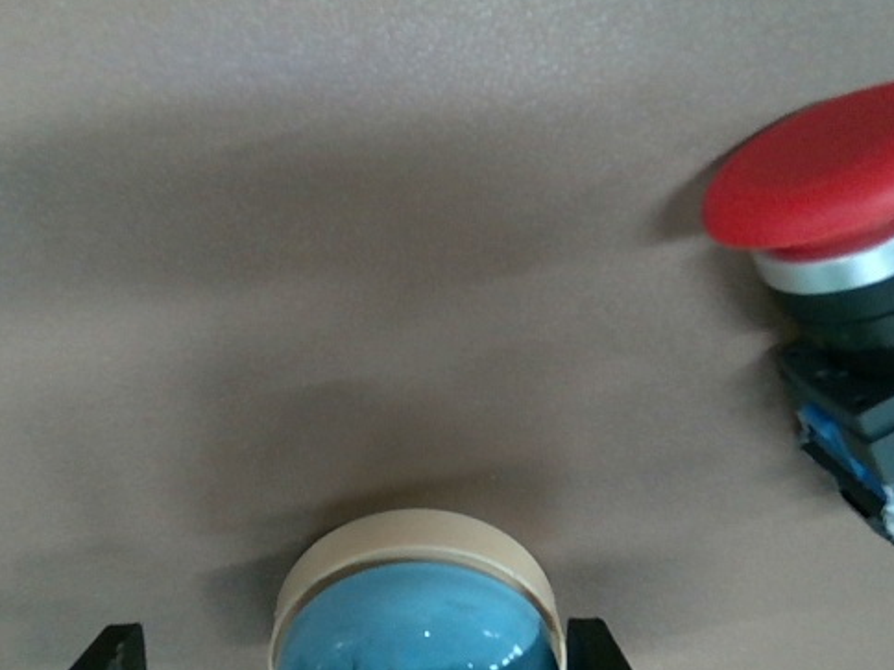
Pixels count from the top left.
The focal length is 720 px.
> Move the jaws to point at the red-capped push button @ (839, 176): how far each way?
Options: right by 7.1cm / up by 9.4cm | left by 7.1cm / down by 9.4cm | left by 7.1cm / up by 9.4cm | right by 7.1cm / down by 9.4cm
right by 7.1cm / up by 9.4cm
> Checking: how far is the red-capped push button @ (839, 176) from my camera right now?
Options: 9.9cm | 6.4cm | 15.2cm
9.9cm
